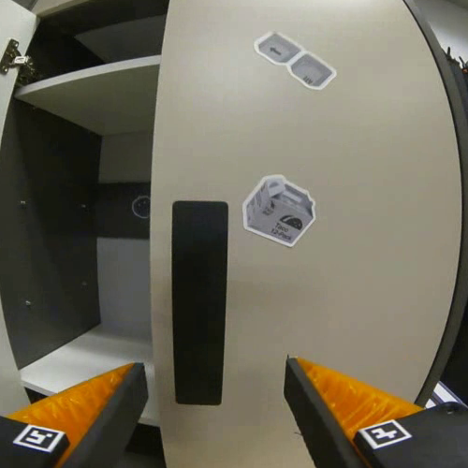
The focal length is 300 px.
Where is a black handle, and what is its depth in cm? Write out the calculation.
Position in the image: (197, 215)
Endpoints: (171, 303), (225, 303)
Size in the image = 225 - 171 = 54 px
Real size: about 3.0 cm
Distance = focal length * real size / size in the image = 300 * 3.0 / 54 = 16.7 cm
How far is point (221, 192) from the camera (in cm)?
18.4
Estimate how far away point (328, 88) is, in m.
0.171
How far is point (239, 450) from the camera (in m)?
0.195
